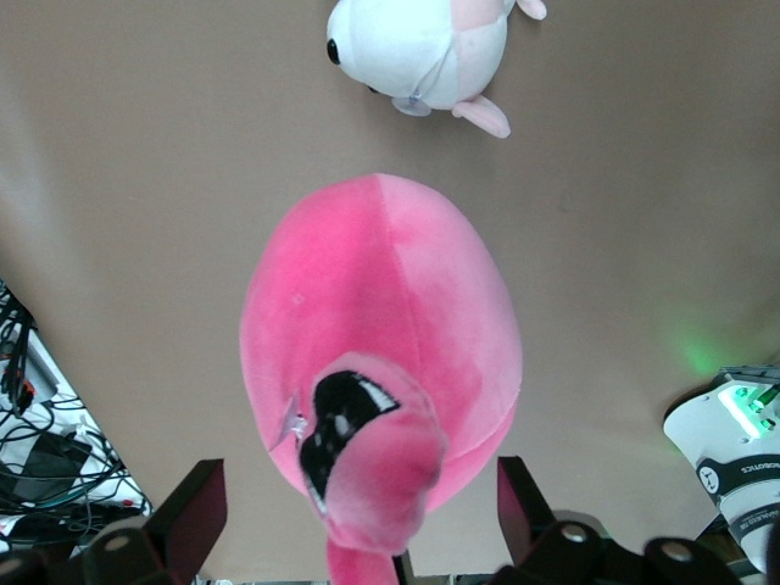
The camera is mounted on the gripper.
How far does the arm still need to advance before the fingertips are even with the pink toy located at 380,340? Estimated 0.029 m.
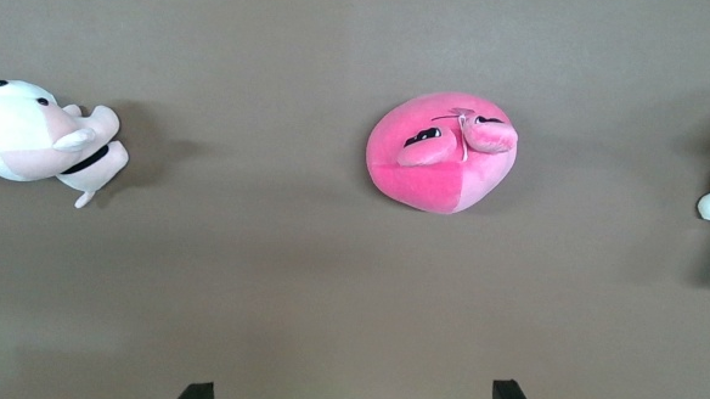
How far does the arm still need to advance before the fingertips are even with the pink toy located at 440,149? Estimated 0.346 m.
